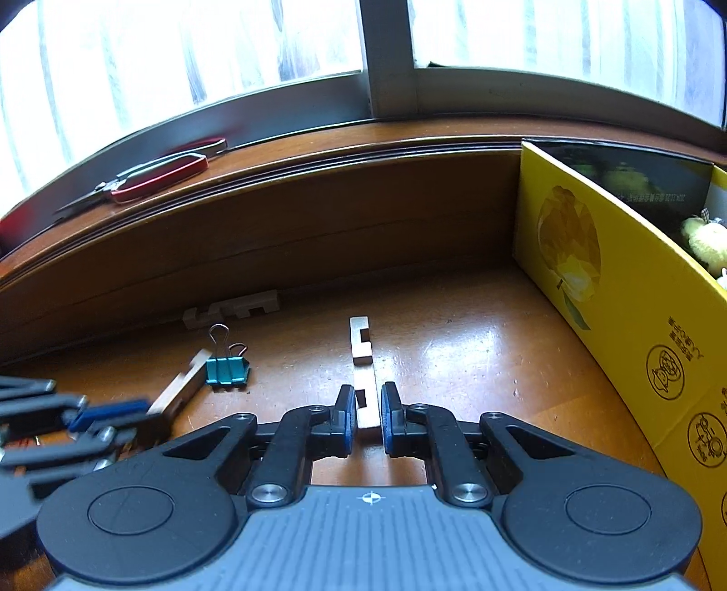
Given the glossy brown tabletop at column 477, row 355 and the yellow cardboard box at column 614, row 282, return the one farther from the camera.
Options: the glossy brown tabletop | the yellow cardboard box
the glossy brown tabletop
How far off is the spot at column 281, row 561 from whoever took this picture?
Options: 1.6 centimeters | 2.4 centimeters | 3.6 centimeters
3.6 centimeters
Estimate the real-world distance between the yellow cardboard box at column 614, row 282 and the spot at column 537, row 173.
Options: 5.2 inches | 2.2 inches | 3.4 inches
3.4 inches
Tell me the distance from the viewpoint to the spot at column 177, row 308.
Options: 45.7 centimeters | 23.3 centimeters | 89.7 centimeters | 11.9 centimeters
23.3 centimeters
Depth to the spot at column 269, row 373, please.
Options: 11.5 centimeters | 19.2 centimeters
19.2 centimeters
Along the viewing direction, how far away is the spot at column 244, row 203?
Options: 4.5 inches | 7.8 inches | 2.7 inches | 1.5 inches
7.8 inches
